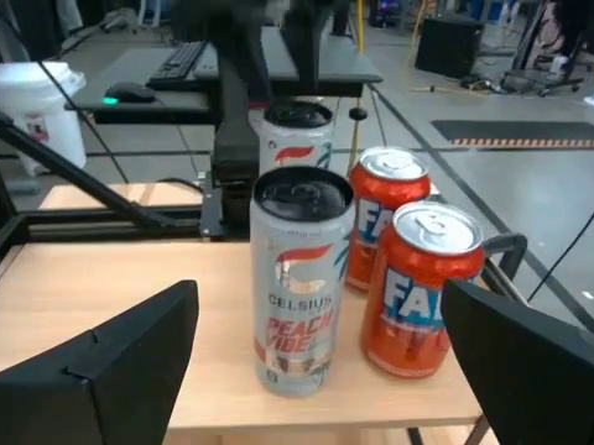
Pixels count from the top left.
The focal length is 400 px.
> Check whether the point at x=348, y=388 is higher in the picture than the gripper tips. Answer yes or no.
No.
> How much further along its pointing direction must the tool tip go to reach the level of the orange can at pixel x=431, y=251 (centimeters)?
That'd be 12.2 centimeters.
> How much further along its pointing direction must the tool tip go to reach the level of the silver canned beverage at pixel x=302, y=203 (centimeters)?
That'd be 10.5 centimeters.
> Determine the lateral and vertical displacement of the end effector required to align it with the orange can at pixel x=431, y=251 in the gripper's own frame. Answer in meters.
It's 0.077 meters to the right and 0.044 meters down in the gripper's frame.
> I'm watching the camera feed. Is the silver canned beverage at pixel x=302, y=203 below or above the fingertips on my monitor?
In the photo, the silver canned beverage at pixel x=302, y=203 is above the fingertips.
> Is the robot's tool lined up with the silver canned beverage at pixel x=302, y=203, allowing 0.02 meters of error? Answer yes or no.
Yes
